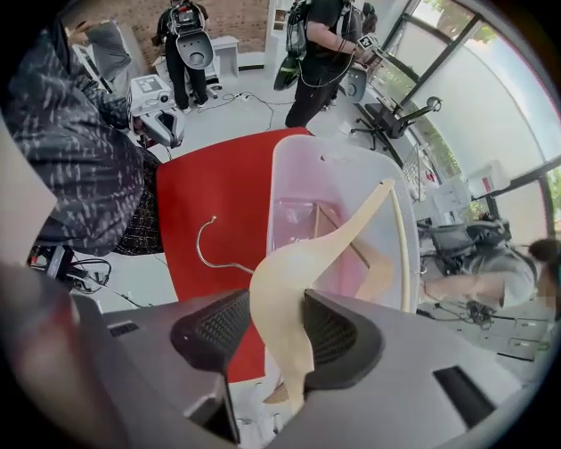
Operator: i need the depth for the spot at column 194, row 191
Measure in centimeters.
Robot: 37.7
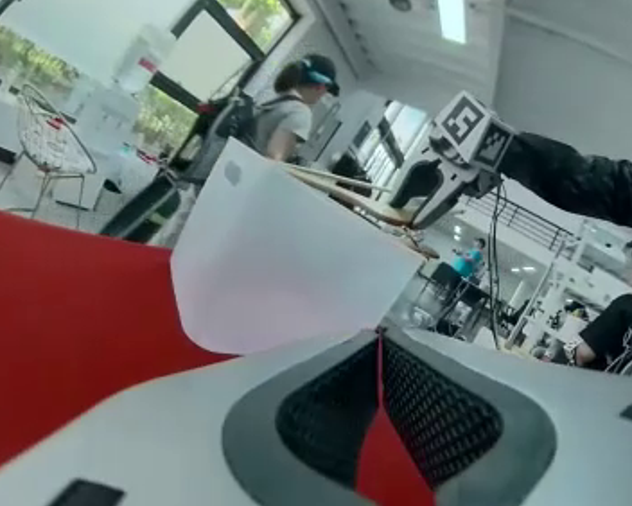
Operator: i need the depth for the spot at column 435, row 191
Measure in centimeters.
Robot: 34.7
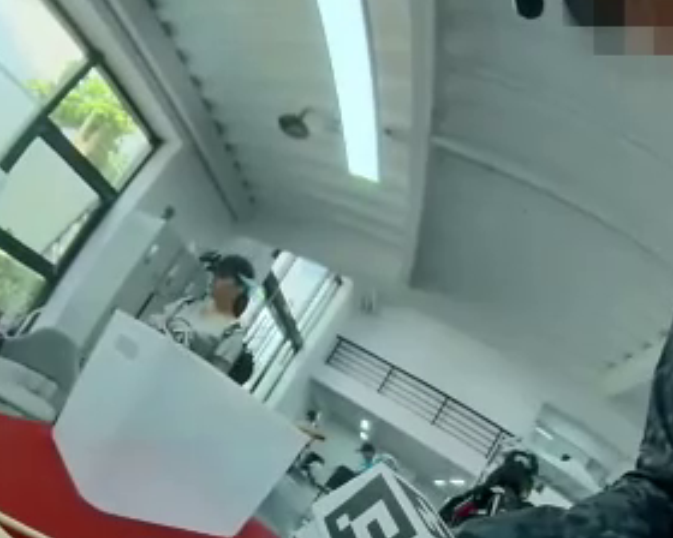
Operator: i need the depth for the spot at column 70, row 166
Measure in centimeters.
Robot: 250.5
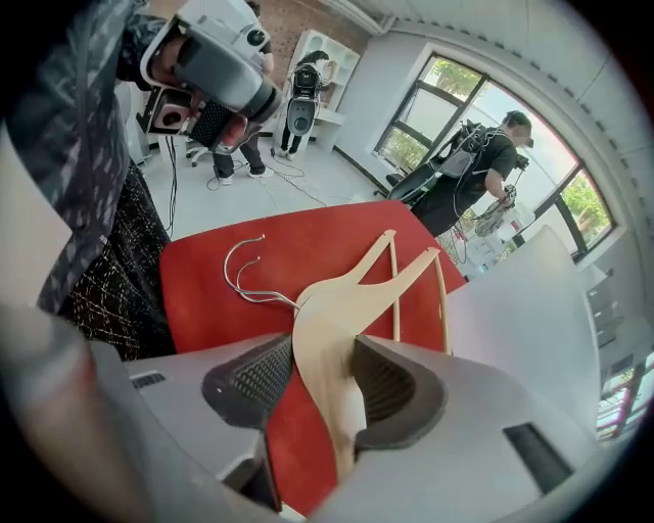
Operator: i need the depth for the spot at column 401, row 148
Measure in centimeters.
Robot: 230.6
